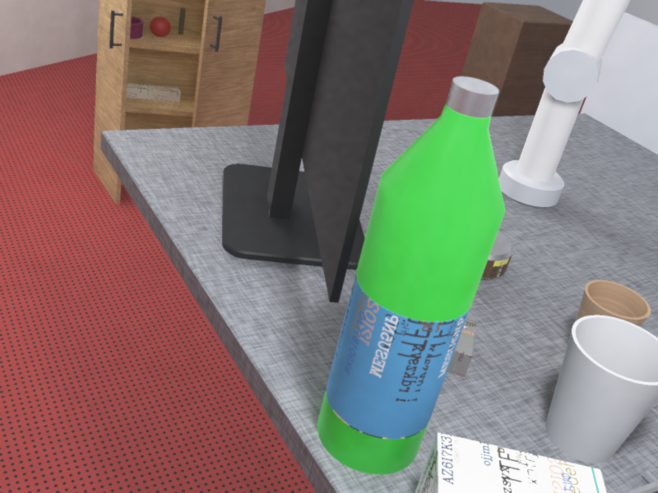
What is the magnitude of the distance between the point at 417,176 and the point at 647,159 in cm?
102.2

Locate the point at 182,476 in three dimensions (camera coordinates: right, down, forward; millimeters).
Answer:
(-311, 489, 1597)

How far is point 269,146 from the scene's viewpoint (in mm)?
1090

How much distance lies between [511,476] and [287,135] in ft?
1.502

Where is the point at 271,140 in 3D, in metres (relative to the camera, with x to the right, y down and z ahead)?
(-0.085, -0.155, 1.108)

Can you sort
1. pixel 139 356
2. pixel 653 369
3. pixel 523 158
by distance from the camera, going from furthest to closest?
pixel 139 356 → pixel 523 158 → pixel 653 369

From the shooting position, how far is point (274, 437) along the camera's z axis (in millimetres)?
1743

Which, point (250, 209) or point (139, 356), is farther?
point (139, 356)

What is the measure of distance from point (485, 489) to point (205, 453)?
49.00 inches

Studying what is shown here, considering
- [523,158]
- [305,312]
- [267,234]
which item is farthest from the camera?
[523,158]

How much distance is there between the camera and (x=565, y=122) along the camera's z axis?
1.039m

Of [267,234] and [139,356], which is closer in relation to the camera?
[267,234]

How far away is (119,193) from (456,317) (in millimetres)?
2094

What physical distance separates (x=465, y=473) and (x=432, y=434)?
12.9cm

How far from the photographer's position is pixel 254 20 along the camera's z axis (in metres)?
2.479

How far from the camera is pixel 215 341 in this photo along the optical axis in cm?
199.2

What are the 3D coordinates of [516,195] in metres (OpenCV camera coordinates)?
(0.270, -0.073, 1.087)

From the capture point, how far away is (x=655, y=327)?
2.867 ft

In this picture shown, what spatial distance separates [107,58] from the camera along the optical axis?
2.355 m

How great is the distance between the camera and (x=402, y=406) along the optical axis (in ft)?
1.845

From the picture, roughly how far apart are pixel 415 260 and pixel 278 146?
1.366 feet

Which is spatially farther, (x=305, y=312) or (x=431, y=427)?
(x=305, y=312)

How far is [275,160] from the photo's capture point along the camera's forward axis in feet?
2.936
